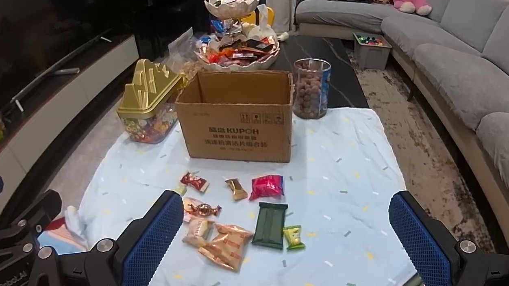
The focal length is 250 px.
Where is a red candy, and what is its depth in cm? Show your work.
Pixel: (268, 185)
Edges: (252, 188), (283, 185)
Size in the image = √((283 − 252)² + (188 − 185)²) = 31 px
Real size ≈ 6.0 cm
Depth = focal length × real size / size in the image = 250 × 6.0 / 31 = 48.4 cm
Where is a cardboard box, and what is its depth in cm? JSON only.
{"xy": [232, 115], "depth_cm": 47.4}
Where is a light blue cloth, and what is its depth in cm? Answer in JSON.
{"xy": [342, 174], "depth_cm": 51.6}
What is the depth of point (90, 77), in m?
1.21
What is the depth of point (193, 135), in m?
0.51
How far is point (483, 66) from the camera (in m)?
1.08
